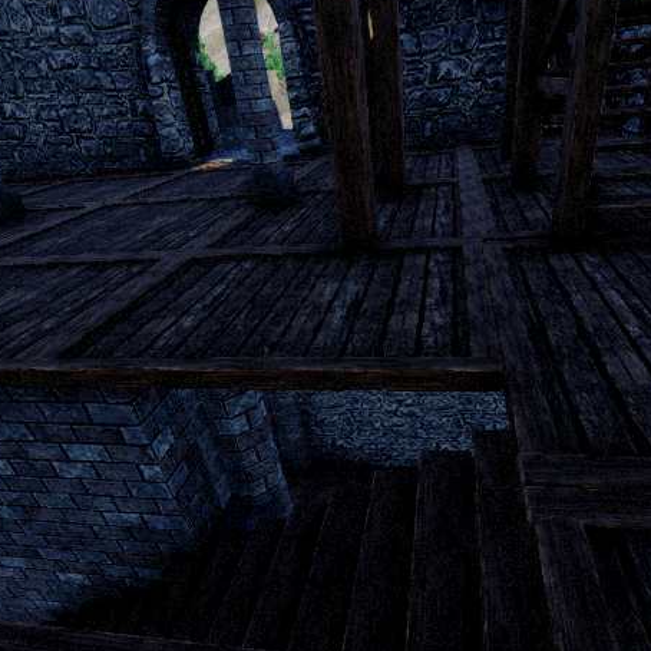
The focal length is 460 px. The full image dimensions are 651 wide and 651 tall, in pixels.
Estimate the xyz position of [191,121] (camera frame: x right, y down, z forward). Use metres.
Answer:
(-3.23, -4.96, 12.27)

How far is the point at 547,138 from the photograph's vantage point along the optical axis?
9.69 m

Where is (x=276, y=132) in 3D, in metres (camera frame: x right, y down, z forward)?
(-0.63, -2.56, 6.57)

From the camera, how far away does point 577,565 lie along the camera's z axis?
4.31 feet

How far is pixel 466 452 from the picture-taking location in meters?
2.88

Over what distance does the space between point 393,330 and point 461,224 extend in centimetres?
244

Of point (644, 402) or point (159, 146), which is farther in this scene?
point (159, 146)

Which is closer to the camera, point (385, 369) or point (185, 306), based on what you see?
point (385, 369)

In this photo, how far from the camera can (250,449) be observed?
13.2 feet

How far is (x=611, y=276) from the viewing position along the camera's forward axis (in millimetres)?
3260

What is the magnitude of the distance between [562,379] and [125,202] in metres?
7.74

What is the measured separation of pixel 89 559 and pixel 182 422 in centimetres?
181

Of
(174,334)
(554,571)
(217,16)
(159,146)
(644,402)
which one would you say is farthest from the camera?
(217,16)

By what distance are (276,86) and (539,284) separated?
19276 mm

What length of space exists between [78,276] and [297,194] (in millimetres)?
3527

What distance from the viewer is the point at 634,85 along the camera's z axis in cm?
441

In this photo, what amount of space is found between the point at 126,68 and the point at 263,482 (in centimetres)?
1093

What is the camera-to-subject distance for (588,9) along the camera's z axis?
318 cm

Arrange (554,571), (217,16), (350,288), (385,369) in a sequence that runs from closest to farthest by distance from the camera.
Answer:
1. (554,571)
2. (385,369)
3. (350,288)
4. (217,16)

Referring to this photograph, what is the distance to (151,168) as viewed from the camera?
1238 centimetres

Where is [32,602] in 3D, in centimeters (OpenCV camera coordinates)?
(-311, 299, 496)

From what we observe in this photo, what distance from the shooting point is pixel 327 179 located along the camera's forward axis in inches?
322
